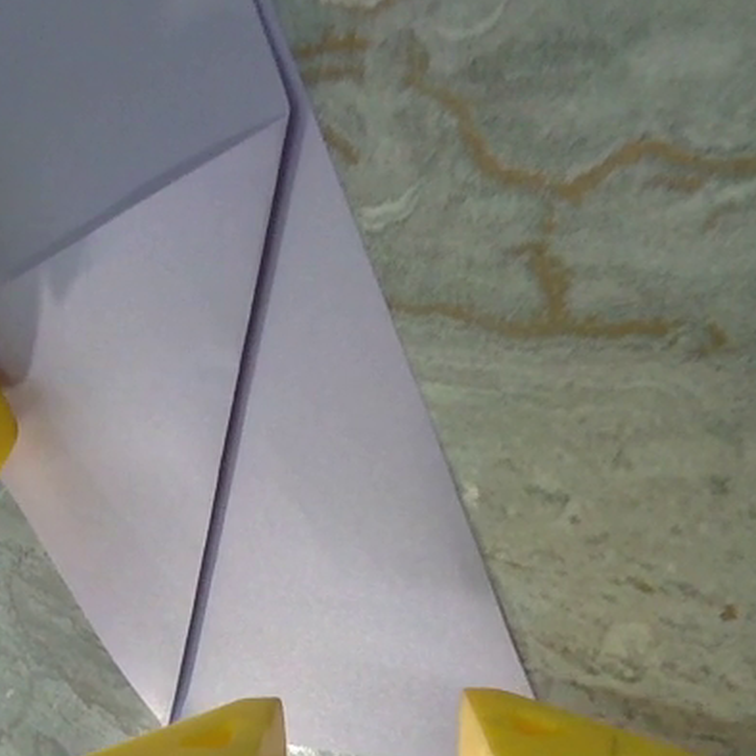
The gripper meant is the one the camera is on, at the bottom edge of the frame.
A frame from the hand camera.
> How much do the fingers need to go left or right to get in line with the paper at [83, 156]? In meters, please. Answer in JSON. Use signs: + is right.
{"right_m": -0.04}
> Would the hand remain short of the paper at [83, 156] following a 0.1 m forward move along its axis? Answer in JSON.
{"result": false}
